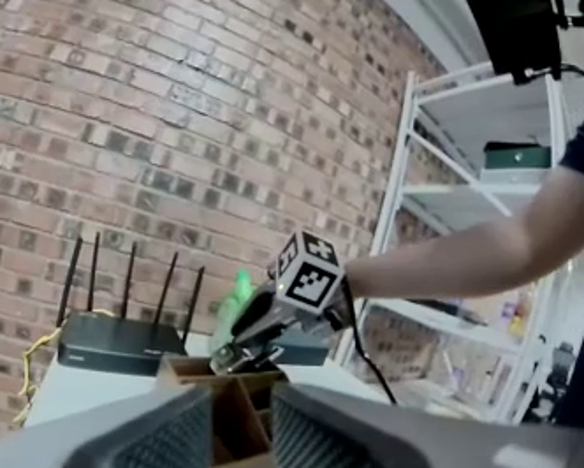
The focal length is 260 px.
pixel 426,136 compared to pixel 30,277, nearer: pixel 30,277
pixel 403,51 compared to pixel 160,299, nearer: pixel 160,299
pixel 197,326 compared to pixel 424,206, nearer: pixel 197,326
